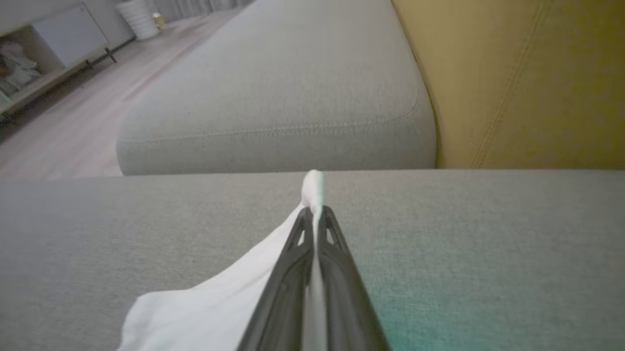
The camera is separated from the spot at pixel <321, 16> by 574mm.
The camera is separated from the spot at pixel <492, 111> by 256mm.
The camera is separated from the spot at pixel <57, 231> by 214mm.
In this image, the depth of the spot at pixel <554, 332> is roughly 107mm.
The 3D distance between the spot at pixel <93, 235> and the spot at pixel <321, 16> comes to 634mm.
